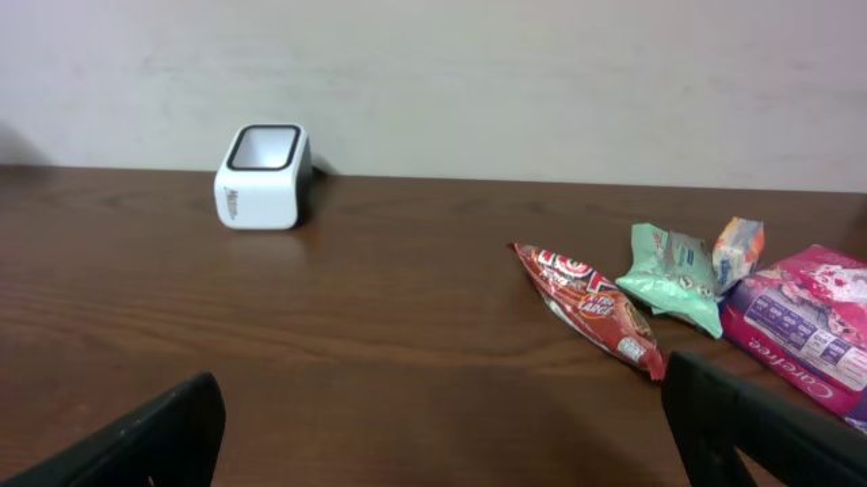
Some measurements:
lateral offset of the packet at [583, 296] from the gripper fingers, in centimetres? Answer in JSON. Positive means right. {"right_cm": 12.1}
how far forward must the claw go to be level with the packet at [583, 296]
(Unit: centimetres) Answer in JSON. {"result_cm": 23.0}
